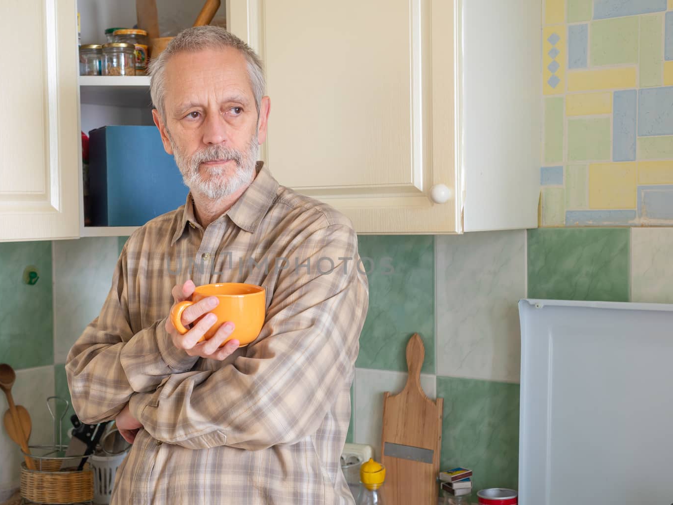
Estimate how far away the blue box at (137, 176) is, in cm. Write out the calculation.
Edges: (137, 125), (137, 226)
True size across the view ≈ 24.5 cm
Size in the image = 226 − 125 = 101 px
Focal length ≈ 740 px
Distance = focal length × true size ÷ size in the image = 740 × 24.5 ÷ 101 = 179.5 cm
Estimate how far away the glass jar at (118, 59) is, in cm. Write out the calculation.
Edges: (101, 60), (135, 60)
True size across the view ≈ 8.0 cm
Size in the image = 135 − 101 = 34 px
Distance = focal length × true size ÷ size in the image = 740 × 8.0 ÷ 34 = 174.1 cm
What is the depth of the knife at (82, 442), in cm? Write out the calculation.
Edges: (75, 414), (63, 469)
True size across the view ≈ 14.4 cm
Size in the image = √((75 − 63)² + (469 − 414)²) = 56 px
Distance = focal length × true size ÷ size in the image = 740 × 14.4 ÷ 56 = 190.3 cm
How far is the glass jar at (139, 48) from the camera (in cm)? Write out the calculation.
Edges: (135, 28), (135, 74)
True size across the view ≈ 11.3 cm
Size in the image = 74 − 28 = 46 px
Distance = focal length × true size ÷ size in the image = 740 × 11.3 ÷ 46 = 181.8 cm
